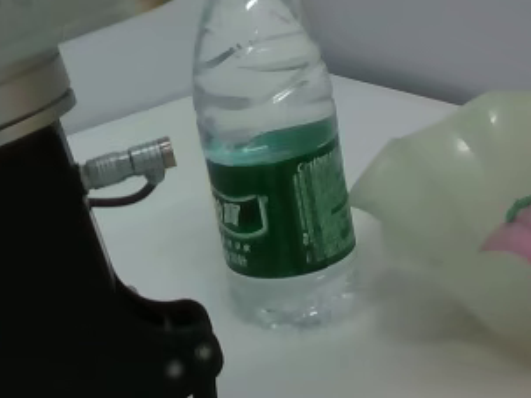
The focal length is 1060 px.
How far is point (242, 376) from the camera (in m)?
0.446
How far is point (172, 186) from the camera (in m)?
0.685
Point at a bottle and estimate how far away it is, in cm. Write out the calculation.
Location: (260, 78)
Edge pixels: (202, 137), (334, 112)
Span in the image = √((334 − 202)² + (137 − 112)²) = 134 px
Real span ≈ 5.7 cm
Depth = focal length × real span ÷ span in the image = 1060 × 5.7 ÷ 134 = 45.1 cm
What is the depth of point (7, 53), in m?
0.247
